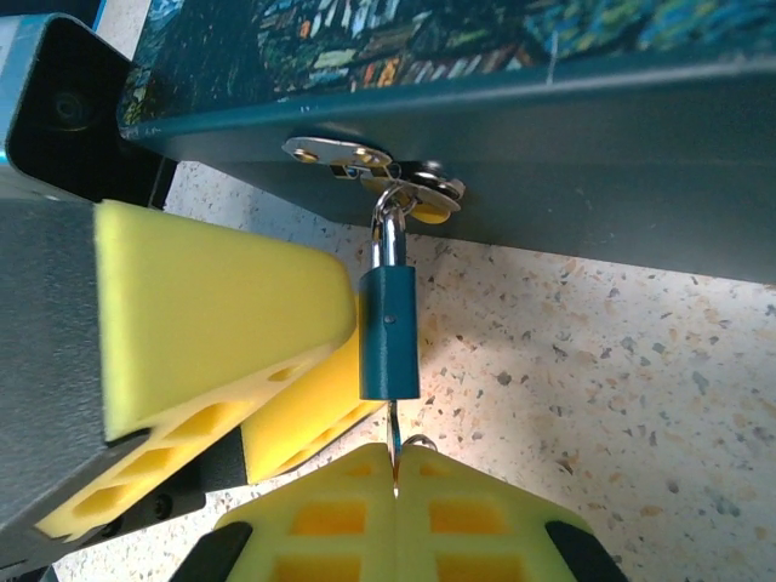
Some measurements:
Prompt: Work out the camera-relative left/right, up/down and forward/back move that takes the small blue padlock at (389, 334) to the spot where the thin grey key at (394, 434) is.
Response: Right by 0.1 centimetres, down by 1.9 centimetres, forward by 0.4 centimetres.

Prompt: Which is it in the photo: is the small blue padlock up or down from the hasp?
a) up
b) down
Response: b

